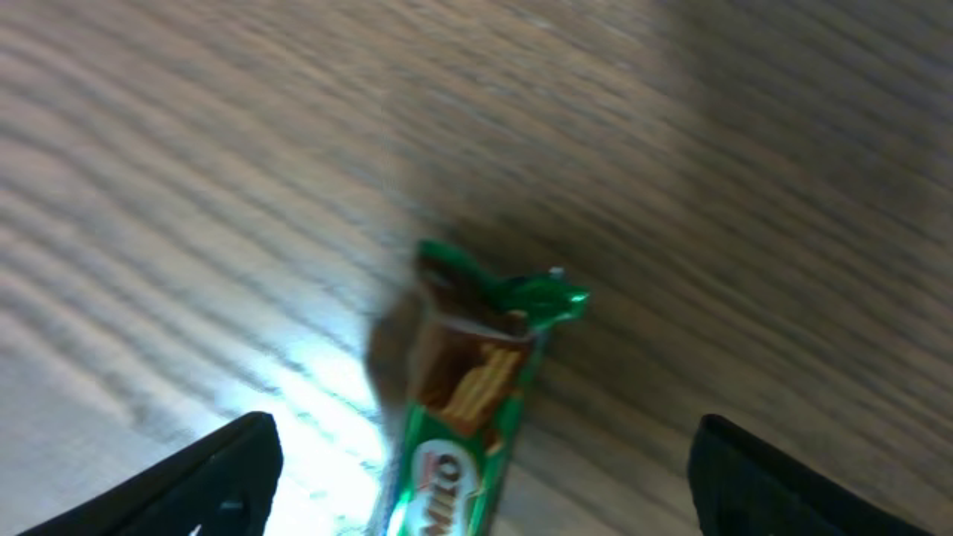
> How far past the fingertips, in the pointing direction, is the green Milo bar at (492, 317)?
1.9 centimeters.
